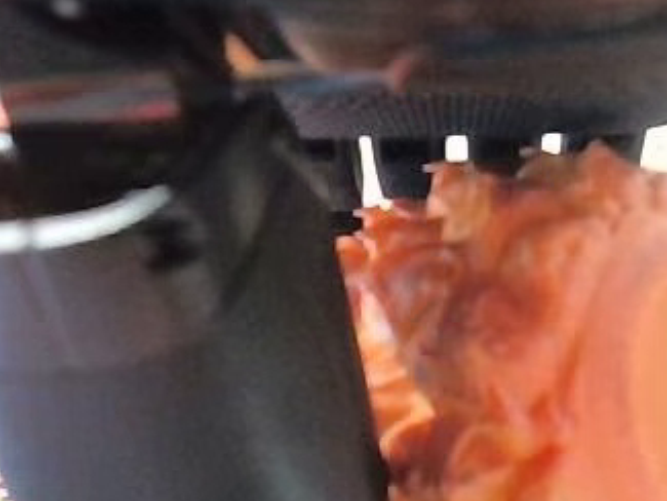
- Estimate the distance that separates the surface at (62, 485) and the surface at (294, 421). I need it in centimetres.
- About 2.4 cm.
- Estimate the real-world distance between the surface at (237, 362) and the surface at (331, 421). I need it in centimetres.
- About 1.6 cm.
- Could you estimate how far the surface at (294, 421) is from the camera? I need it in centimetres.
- About 6.9 cm.
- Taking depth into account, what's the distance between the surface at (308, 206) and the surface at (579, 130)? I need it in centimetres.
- About 3.7 cm.
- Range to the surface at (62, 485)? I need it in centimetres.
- About 6.7 cm.
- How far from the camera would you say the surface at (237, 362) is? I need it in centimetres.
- About 6.4 cm.
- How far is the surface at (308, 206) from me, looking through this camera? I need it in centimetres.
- About 6.9 cm.
